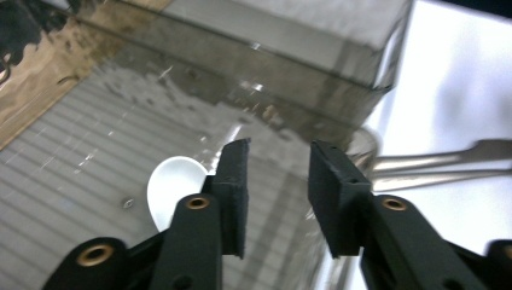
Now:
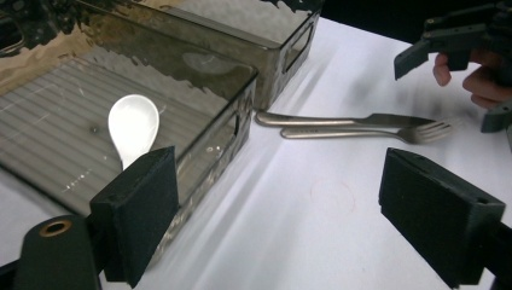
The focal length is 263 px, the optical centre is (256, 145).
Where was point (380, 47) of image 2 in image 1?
[460, 33]
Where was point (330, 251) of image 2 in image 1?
out of view
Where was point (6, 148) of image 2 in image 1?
[16, 246]
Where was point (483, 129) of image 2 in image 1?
out of view
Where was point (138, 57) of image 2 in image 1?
[172, 92]
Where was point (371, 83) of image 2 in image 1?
[461, 92]
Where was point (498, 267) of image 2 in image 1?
on the gripper
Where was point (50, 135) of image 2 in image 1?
[70, 218]
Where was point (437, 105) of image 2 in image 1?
out of view
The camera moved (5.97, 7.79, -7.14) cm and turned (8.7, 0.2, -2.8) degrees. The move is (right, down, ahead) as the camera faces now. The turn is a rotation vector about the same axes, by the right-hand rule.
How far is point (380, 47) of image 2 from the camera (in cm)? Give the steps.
In image 1: (460, 33)
Lens distortion: small
With the camera's turn undone = (460, 33) rotated by (-8.7, -0.2, 2.8) degrees = (453, 87)
Parallax in x = 453 - 380 = 73 px
Pixels from centre = 453 - 256 = 197 px
Depth = (focal length × move right - pixels from centre × move ahead) / parallax = (263 × 5.97 - 197 × (-7.14)) / 73 = (1570.11 - (-1406.58)) / 73 = 2976.69 / 73 = 40.8 cm
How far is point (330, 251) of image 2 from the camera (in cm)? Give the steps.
In image 1: out of view, so can't triangulate
Depth by eye ≈ 19.8 cm
